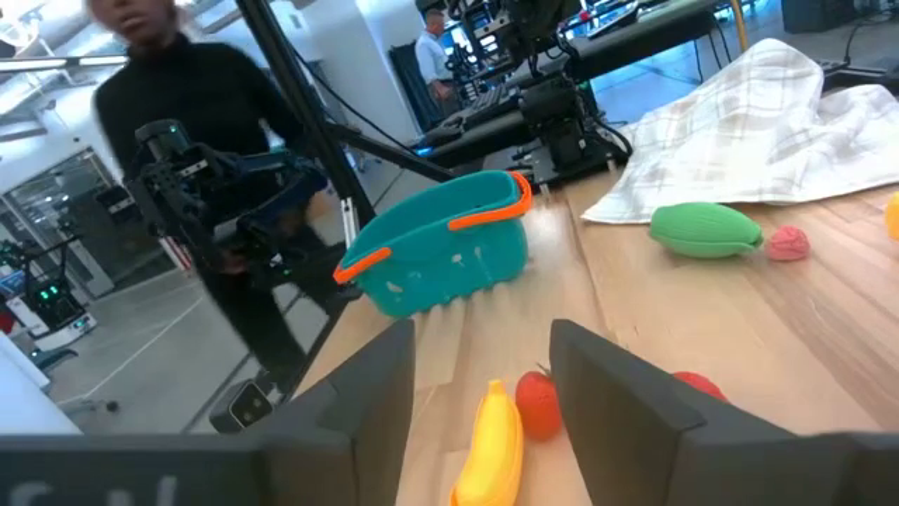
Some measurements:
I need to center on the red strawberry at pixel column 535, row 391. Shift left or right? right
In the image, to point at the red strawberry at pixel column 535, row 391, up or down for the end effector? down
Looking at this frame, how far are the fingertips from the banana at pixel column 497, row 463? 7.4 in
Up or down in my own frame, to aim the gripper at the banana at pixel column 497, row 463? down
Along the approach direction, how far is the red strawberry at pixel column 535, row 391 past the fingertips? 6.2 in
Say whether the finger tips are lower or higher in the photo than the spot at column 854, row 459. higher
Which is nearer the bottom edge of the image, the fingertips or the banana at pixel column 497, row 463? the banana at pixel column 497, row 463
